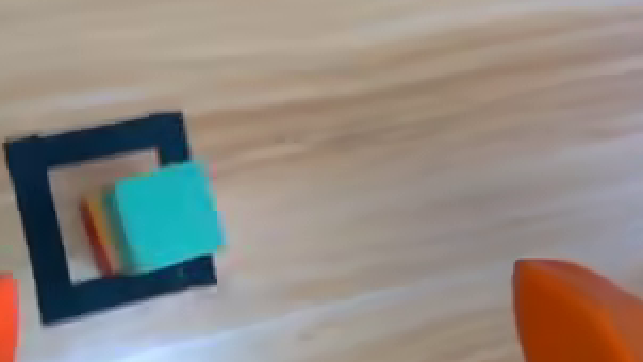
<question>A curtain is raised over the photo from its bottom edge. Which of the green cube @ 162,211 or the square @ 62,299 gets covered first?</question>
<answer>The square</answer>
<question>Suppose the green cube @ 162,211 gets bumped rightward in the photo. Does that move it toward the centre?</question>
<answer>Yes</answer>
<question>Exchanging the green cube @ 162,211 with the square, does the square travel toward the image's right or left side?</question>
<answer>Right</answer>
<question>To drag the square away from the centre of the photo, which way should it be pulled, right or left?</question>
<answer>Left</answer>
